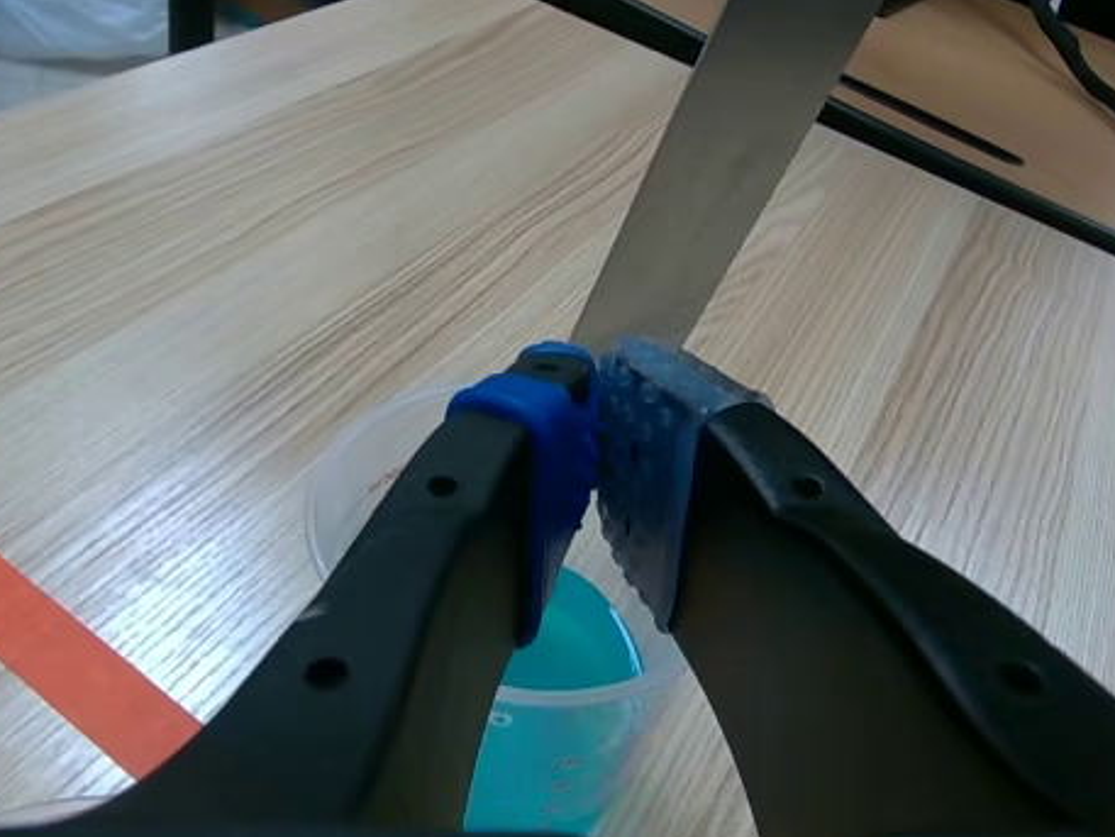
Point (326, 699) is 18.8 centimeters above the table.
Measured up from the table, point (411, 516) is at 18.2 centimeters.
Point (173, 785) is 18.8 centimeters above the table.
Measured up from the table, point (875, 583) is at 19.3 centimeters.
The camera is 24.9 centimeters above the table.
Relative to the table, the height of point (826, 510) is 19.0 centimeters.
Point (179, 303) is 0.0 centimeters above the table.
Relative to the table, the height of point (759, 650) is 17.5 centimeters.
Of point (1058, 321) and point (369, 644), point (369, 644) is higher.
